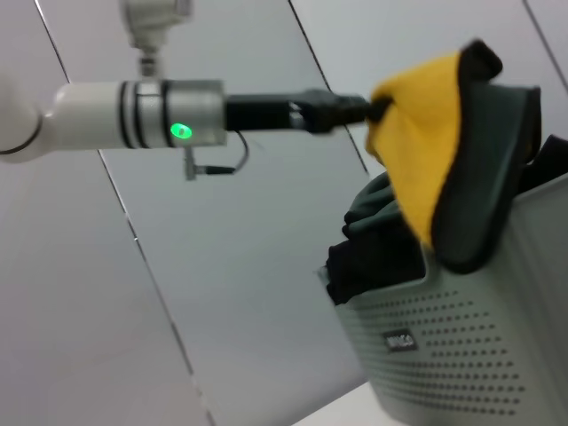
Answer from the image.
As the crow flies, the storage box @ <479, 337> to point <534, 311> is 5.6 centimeters.
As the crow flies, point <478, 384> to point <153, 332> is 45.5 centimeters.
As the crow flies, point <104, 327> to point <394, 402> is 39.0 centimeters.
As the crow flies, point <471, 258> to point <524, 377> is 10.6 centimeters.
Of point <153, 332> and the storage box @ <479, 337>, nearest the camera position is the storage box @ <479, 337>.
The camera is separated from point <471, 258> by 36.6 centimeters.
